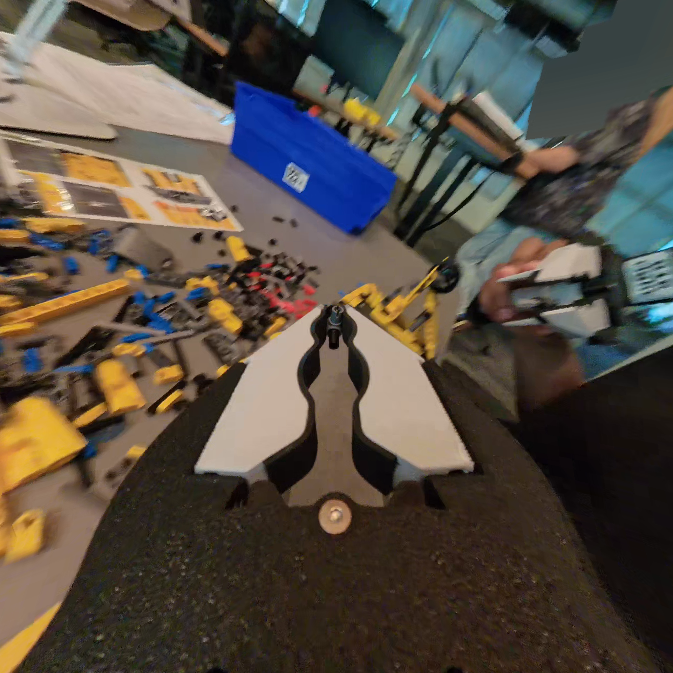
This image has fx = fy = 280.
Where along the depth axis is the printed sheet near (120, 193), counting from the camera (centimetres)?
Maybe 29.1 centimetres.
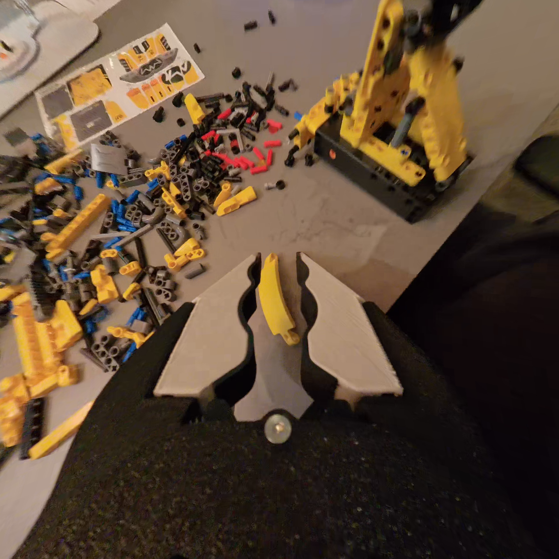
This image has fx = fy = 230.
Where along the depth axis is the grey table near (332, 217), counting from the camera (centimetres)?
Maybe 19.6 centimetres.
